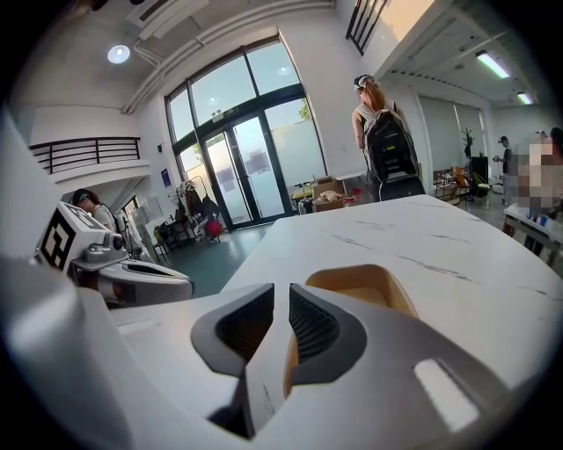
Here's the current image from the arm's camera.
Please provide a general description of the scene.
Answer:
A wide-angle view from behind a pair of dark gripper jaws shows a pale table with a tan, tray-like object on it. Beyond the table is a high-ceilinged indoor space with tall glass doors and windows. Several people are present in the room, along with assorted items near the walls.
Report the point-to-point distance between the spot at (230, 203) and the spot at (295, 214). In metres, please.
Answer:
1.50
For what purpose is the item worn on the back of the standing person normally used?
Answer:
Carrying belongings
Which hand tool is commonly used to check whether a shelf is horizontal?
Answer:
A spirit level
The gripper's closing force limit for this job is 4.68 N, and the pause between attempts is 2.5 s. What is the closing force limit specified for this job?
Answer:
4.68 N
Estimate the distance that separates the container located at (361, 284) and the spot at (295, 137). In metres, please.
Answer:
2.79
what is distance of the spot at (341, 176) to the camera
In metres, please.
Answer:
2.05
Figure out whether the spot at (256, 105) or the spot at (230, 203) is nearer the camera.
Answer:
spot at (256, 105)
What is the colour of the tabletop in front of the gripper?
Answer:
White with grey veining
